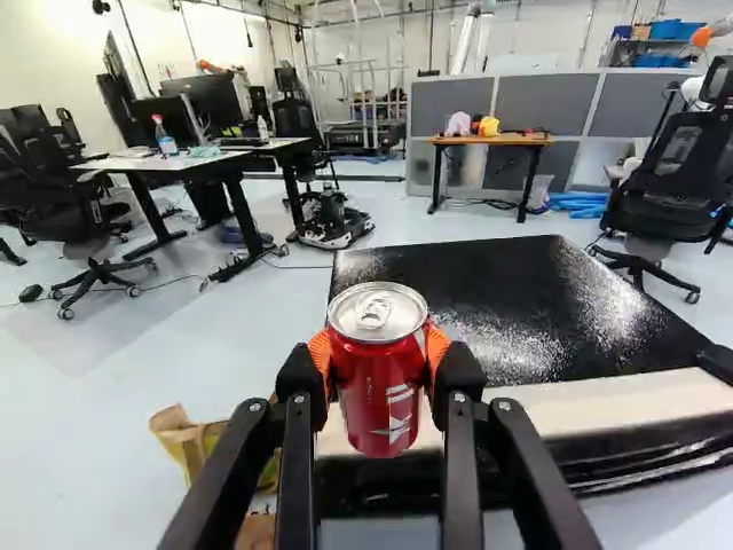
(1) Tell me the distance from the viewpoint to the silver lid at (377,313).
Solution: roughly 0.5 ft
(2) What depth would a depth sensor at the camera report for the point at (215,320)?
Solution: roughly 5.3 ft
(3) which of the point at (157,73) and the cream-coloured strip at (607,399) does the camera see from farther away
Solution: the point at (157,73)
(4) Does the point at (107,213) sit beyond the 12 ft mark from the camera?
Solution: no
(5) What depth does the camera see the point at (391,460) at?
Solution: roughly 0.8 ft
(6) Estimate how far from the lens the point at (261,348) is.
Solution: roughly 4.6 ft
